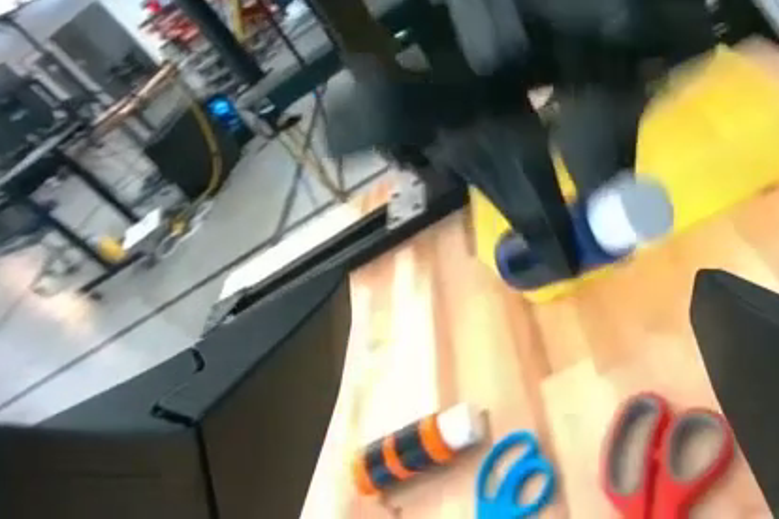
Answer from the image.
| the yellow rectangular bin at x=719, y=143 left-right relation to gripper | Right. |
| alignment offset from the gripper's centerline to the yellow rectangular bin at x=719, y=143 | Right 6.6 in; down 2.5 in. |
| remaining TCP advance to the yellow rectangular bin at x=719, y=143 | 12.8 in. |
